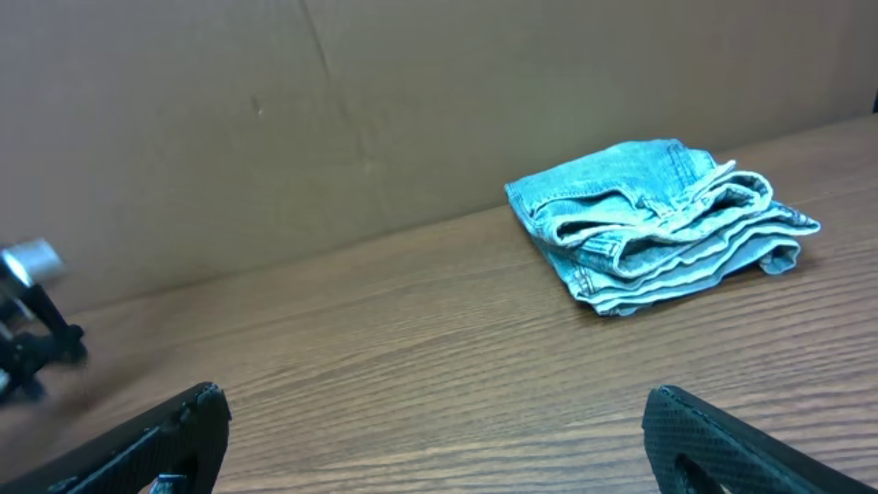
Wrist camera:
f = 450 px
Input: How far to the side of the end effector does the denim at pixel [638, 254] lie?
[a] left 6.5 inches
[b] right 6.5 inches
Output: b
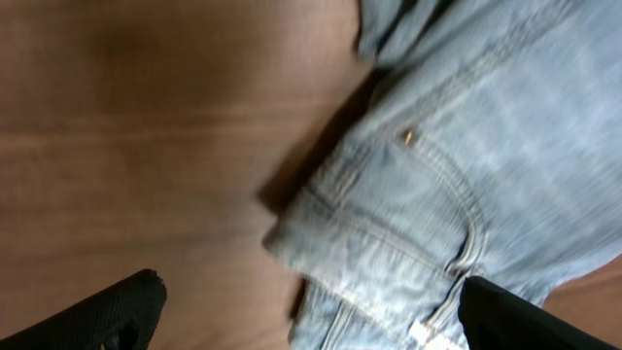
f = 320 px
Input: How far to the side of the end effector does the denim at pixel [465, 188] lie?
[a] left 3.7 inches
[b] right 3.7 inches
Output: b
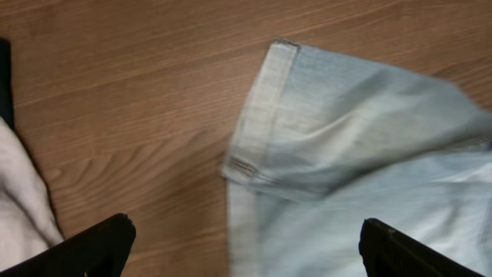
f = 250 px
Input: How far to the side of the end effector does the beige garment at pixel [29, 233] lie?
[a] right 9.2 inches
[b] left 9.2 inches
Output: b
